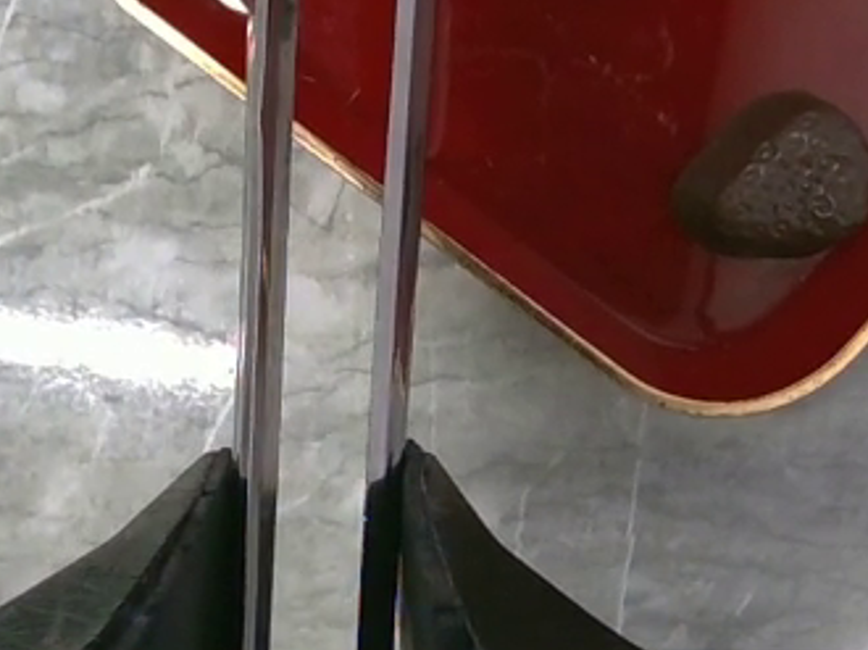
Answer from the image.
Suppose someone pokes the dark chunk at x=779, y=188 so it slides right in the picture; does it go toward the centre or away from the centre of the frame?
away from the centre

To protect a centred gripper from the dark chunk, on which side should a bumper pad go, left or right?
right

